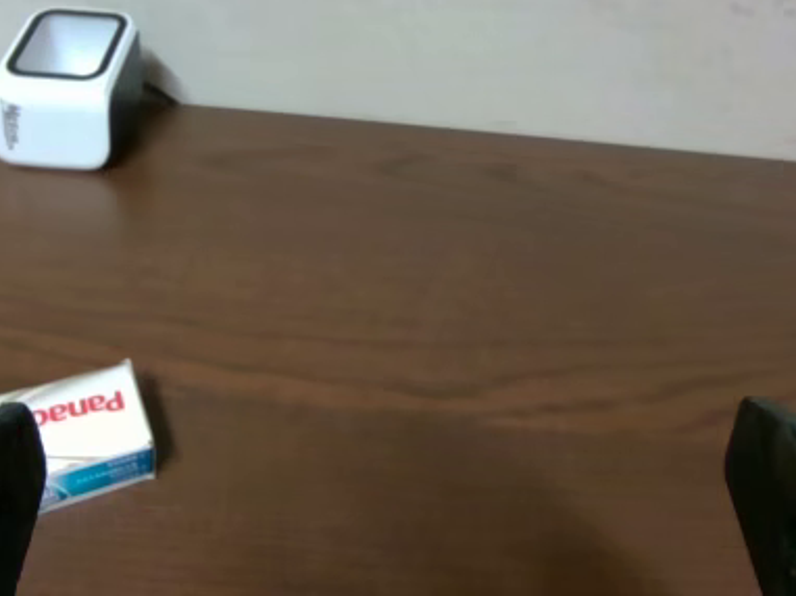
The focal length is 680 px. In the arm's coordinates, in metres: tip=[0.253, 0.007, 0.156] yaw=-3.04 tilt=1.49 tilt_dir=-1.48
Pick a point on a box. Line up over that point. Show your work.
Box: at (84, 407)
Going straight down, the gripper lands: below the picture
Offset right in the picture ≈ -0.110 m
Offset up in the picture ≈ 0.132 m
Picture right, in the arm's axes = (cos(yaw), sin(yaw)) = (cos(-3.04), sin(-3.04)) = (-0.995, -0.101)
Picture up, in the arm's axes = (-sin(yaw), cos(yaw)) = (0.101, -0.995)
Move = offset right * picture right + offset up * picture up = -0.110 * (-0.995, -0.101) + 0.132 * (0.101, -0.995) = (0.123, -0.120) m
Target = tip + move = (0.253, 0.007) + (0.123, -0.120) = (0.376, -0.113) m
Distance to move = sqrt(0.123^2 + (-0.120)^2) = 0.172 m
Lined up already (within 0.02 m)? 0.172 >= 0.02, so no
